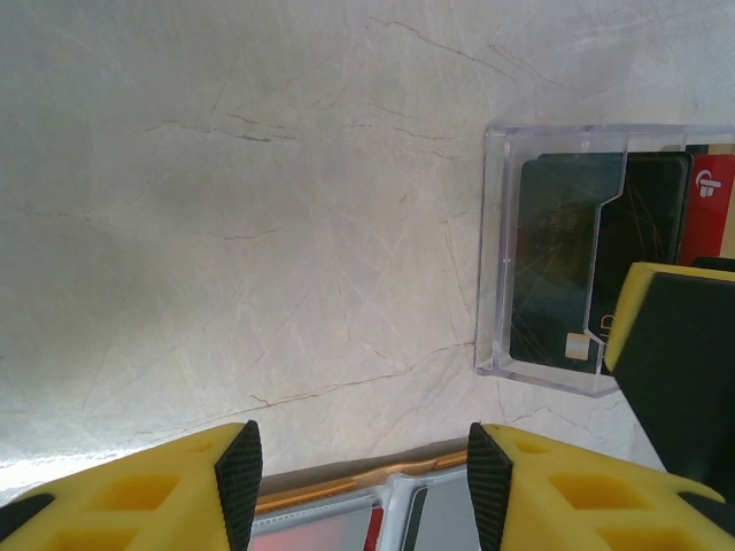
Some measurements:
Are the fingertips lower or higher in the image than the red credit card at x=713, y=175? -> The fingertips are lower in the image.
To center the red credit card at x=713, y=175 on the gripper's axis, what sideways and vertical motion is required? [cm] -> Move 13 cm to the right and 3 cm up.
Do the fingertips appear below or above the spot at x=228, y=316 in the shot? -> In the shot, the fingertips are below the spot at x=228, y=316.
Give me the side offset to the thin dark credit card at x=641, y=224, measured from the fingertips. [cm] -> That's 10 cm to the right.
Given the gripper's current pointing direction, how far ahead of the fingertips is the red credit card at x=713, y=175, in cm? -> Still 10 cm.
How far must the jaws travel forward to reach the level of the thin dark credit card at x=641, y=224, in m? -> 0.08 m more.
